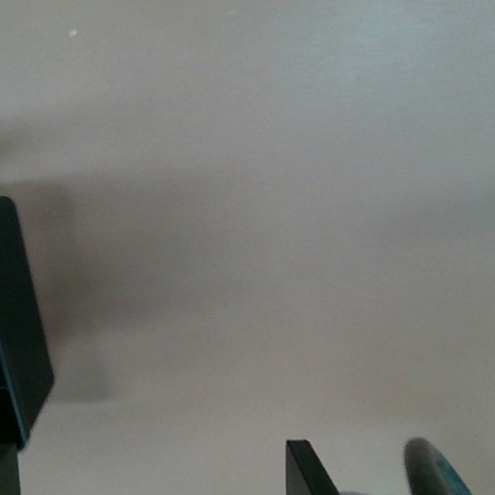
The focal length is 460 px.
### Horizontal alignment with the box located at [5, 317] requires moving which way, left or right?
Left

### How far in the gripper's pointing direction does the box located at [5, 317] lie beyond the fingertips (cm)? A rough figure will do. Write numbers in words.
Twenty-three centimetres

